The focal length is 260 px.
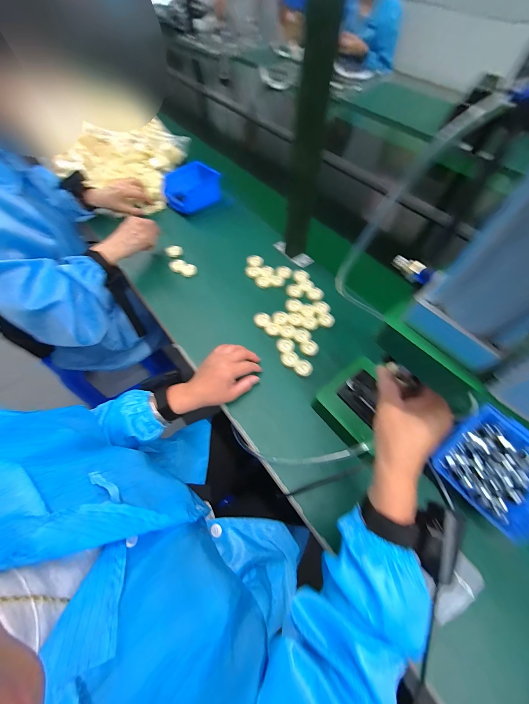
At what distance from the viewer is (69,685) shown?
137mm

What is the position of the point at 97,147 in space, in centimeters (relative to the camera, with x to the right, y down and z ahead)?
(-51.9, -63.8, 80.5)

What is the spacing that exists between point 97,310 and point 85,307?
0.026 m

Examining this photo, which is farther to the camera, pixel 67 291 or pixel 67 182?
pixel 67 182

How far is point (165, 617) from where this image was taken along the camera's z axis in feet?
0.678

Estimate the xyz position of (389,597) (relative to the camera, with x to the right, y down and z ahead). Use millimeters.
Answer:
(115, 225, 237)

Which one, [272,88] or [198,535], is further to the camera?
[272,88]

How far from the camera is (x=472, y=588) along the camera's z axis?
1.050ft

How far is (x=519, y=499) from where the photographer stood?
1.182 ft

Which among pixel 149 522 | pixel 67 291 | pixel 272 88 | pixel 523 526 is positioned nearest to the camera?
pixel 149 522

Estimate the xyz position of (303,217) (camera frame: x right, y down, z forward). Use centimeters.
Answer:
(9.4, -32.5, 62.3)

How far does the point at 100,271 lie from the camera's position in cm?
54.2

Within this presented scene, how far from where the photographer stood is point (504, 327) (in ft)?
0.584

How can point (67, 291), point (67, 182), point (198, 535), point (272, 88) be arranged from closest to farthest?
point (198, 535) → point (67, 291) → point (67, 182) → point (272, 88)

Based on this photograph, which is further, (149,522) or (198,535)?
(198,535)

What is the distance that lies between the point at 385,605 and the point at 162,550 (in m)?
0.214

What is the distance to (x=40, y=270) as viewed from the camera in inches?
18.82

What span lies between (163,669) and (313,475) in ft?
0.884

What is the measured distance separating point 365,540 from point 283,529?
0.959 ft

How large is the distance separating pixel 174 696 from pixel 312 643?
0.475ft

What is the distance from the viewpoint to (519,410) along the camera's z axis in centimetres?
19.4

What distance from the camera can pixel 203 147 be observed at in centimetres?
87.1

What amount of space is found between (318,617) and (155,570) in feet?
0.573
